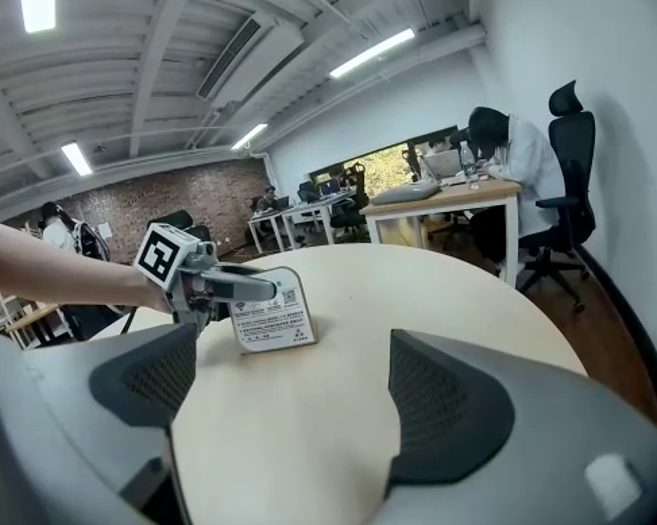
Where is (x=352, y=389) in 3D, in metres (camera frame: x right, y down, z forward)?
(0.029, 0.135, 0.208)

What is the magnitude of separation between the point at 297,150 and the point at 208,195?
240.3 centimetres

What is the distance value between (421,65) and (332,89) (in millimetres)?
1580

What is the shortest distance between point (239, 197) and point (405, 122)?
4.076 meters

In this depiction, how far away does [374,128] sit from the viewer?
336.8 centimetres

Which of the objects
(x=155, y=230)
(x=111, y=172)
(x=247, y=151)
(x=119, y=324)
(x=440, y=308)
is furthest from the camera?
(x=247, y=151)

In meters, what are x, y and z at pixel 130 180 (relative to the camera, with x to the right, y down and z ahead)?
(-3.797, -1.495, 2.585)

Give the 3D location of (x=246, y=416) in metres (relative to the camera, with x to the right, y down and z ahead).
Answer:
(-0.083, 0.175, 0.192)

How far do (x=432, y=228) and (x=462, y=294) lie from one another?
2.661 meters

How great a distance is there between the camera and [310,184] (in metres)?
4.613

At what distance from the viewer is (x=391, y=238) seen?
9.133 ft

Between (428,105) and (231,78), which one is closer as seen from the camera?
(231,78)

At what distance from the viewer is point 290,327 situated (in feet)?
0.920

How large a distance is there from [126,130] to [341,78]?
375.7 cm

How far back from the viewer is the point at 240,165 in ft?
14.987

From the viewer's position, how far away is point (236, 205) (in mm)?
4579

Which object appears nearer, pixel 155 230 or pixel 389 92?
pixel 155 230

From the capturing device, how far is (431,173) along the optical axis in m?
1.463

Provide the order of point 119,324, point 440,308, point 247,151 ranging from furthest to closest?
point 247,151
point 119,324
point 440,308

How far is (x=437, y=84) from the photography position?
240.7cm

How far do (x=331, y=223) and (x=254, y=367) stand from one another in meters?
2.450

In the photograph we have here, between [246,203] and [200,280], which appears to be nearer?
[200,280]

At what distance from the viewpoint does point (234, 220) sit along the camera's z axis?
4.534 metres
